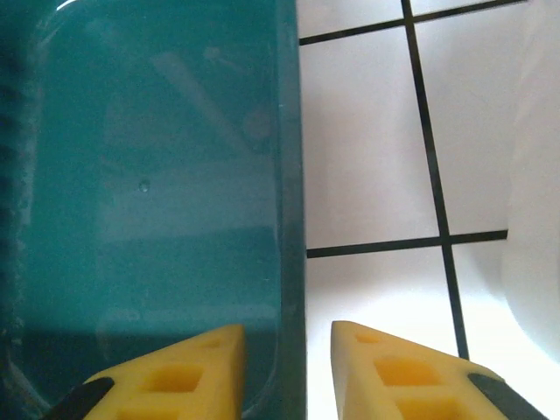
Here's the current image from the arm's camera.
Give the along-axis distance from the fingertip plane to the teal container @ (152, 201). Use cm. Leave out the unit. 8.0
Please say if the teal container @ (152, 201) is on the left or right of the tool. left
